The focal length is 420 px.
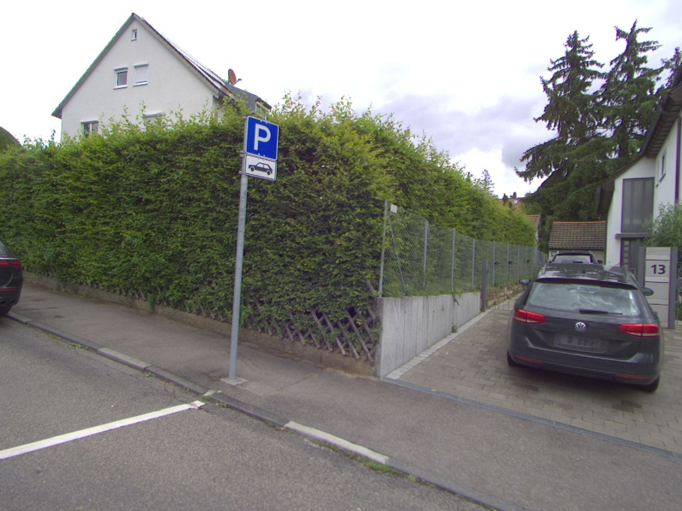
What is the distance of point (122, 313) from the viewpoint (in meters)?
7.80

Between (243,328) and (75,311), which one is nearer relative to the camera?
(243,328)

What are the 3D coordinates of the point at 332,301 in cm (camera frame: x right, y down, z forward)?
(-11, 60, 569)

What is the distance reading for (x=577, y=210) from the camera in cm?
3128

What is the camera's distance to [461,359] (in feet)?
21.5

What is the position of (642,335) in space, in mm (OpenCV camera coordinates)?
(3422, 881, 4826)

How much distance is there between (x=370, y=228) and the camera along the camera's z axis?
554 centimetres

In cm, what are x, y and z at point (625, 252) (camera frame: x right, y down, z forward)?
(1292, -13, 1937)

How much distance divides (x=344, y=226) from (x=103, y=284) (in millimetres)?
5883

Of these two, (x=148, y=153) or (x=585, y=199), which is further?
(x=585, y=199)

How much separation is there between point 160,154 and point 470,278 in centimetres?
896

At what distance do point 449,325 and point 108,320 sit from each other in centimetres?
607

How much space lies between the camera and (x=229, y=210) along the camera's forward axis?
256 inches

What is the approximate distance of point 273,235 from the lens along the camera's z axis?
6216 millimetres

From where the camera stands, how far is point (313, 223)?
584 cm

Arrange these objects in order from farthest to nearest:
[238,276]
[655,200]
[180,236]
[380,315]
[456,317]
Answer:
[655,200]
[456,317]
[180,236]
[238,276]
[380,315]

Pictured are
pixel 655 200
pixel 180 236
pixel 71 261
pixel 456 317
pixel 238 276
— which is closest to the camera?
pixel 238 276

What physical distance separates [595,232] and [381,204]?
91.1 feet

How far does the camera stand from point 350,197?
18.6 ft

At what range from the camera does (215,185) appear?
6576 mm

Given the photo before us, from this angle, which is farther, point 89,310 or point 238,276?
point 89,310

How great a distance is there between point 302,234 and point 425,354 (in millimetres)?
2734

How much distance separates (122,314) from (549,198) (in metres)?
34.0
